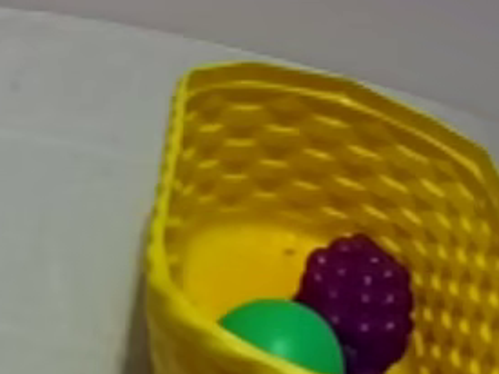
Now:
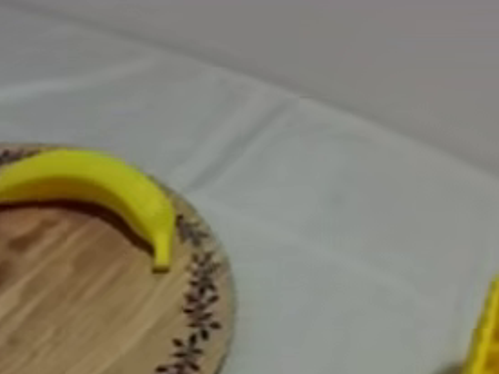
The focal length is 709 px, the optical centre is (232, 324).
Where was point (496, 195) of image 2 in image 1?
[188, 50]
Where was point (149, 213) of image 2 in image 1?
out of view
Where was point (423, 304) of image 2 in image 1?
[125, 156]
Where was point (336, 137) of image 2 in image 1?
[10, 31]
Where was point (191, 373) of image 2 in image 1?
out of view
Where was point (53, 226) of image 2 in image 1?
out of view
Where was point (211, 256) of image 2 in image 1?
out of view
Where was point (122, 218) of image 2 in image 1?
out of view
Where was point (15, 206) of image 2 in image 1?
out of view
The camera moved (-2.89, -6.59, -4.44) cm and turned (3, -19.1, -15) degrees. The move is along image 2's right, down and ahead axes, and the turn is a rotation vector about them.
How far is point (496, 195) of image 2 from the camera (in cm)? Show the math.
Same point in image 1: (188, 50)
Lens distortion: too large to triangulate
Depth ~ 60.1 cm
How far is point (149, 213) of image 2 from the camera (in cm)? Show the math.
Same point in image 1: out of view, so can't triangulate
Depth ~ 46.3 cm
